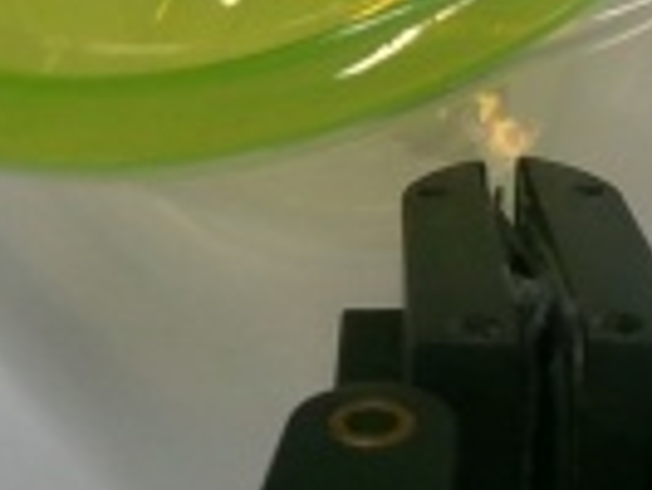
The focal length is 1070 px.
Q: Which lies at the greater depth: the spot at pixel (365, 208) or the spot at pixel (75, 188)?
A: The spot at pixel (75, 188)
Q: Which has more distance from the camera: the spot at pixel (487, 95) or the spot at pixel (424, 384)?
A: The spot at pixel (487, 95)
Q: the spot at pixel (95, 320) further than 90 millimetres from cam
Return a boolean.
A: True
Q: Is the spot at pixel (218, 124) more than 400 millimetres from where the picture was taken? Return a boolean.
A: False
Q: Compute the depth of the spot at pixel (424, 183) in camera coordinates.
A: 106 millimetres
